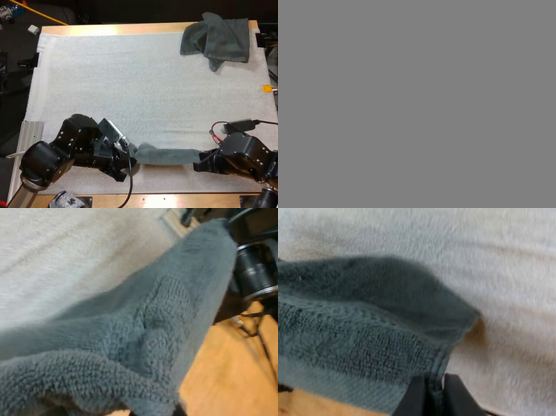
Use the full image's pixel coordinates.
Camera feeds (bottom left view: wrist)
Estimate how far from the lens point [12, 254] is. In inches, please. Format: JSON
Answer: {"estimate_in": 14.5}
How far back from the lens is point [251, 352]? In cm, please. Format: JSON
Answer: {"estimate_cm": 61.2}
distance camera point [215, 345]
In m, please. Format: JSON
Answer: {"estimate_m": 0.550}
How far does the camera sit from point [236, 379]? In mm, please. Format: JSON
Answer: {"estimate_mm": 555}
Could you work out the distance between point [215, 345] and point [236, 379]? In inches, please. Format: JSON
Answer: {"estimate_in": 3.3}
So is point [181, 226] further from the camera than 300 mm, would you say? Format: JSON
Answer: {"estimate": true}
